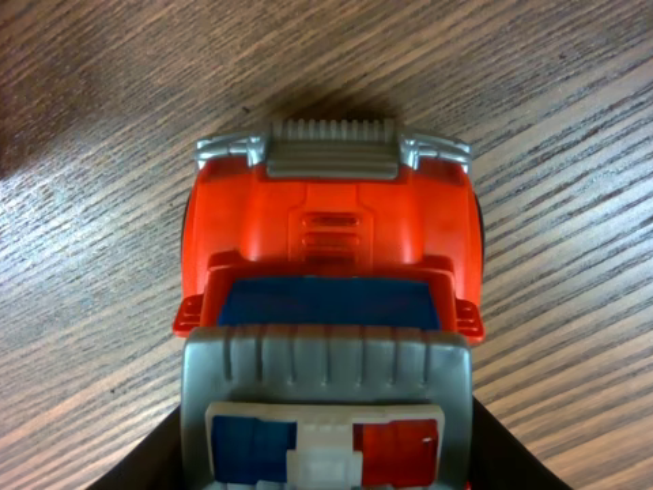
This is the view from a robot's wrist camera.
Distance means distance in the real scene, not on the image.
Based on this photo, what's the distance between the point at (x=65, y=349) and the point at (x=208, y=340)?
Answer: About 9.8 cm.
Of the point at (x=240, y=44) and the point at (x=395, y=281), which is a longer way from the camera?
Answer: The point at (x=240, y=44), I'd say.
How far back from the lens is the point at (x=359, y=42)?
Answer: I'd say 10.2 cm.
From the camera, how far is the point at (x=523, y=153)?
Answer: 11.0 cm, roughly.
Quick one: depth of the point at (x=208, y=340)?
Answer: Maybe 6.6 cm.
